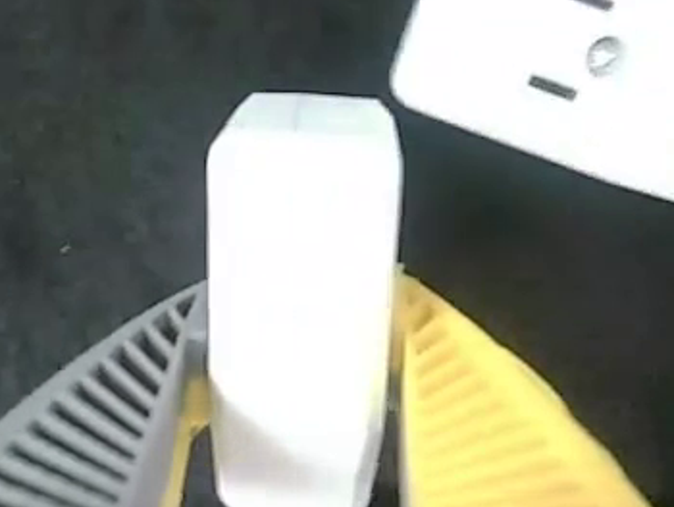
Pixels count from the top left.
Between point 418,70 and point 370,295, what's the distance, in centimeters? Spell it out. Three centimetres.
If I'm looking through this camera, how far away is point 370,295, in centimeters? Spell it out. Ten centimetres.
Where along the depth axis is point 87,496, counting from the camera, in centimeters? Spell it out. Nine centimetres.
Checking: how far is point 418,70 from my camera right now, in centimeters? Spell it out. Eleven centimetres.
Estimate the distance that separates point 87,496 and point 245,444. (in centimeters) Spell it out. Three centimetres.
Which of point 83,469 or point 282,27 is the shorter distance from the camera? Point 83,469.
Depth to point 220,211, please. (in centimeters) Spell it out. Ten centimetres.
How far is point 83,469 to point 282,27, in centimeters? Spell it out. Seven centimetres.
